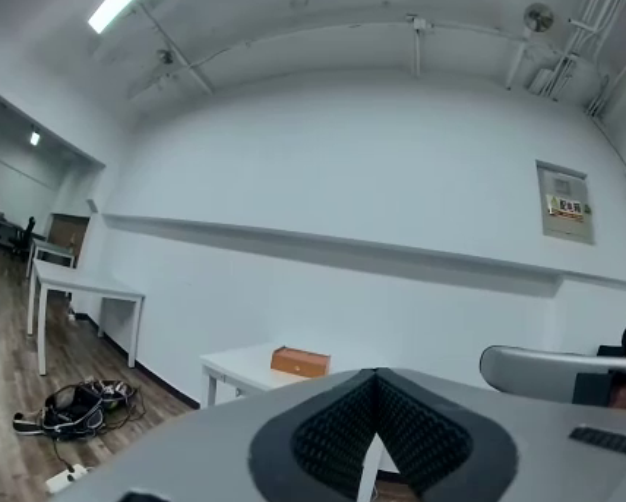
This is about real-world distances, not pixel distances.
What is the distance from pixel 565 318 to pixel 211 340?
8.315 ft

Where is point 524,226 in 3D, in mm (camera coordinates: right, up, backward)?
(1228, 168, -928)

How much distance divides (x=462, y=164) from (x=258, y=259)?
1.604 meters

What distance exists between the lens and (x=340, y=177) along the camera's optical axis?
1479 mm

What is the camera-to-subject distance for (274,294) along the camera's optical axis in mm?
1582

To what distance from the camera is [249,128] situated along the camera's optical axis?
2.012 m

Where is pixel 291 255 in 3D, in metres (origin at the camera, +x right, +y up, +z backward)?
(-0.152, -0.031, -1.617)

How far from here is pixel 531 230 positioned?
0.902 metres

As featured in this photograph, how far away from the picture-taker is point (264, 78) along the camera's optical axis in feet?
7.348

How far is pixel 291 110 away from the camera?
187.8 cm

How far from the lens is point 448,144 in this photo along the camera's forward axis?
1252 mm

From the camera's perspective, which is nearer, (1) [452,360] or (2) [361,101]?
(1) [452,360]

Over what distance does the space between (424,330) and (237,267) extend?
1432mm

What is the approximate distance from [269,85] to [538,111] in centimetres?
259.0

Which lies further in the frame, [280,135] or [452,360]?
[280,135]

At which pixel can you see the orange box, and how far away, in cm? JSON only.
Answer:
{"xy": [302, 362], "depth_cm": 96.0}

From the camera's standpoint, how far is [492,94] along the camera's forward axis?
122.0 cm

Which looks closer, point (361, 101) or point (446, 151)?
point (446, 151)
